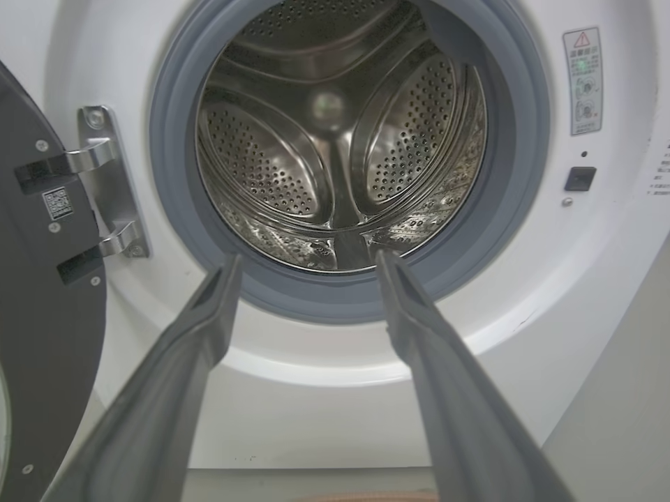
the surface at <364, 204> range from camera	739 millimetres
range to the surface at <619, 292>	360 millimetres
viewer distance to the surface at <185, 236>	324 millimetres
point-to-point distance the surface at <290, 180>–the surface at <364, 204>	165 millimetres
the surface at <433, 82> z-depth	621 millimetres
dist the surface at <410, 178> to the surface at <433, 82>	182 millimetres
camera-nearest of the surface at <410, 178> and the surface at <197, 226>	the surface at <197, 226>
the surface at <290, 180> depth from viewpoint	702 millimetres
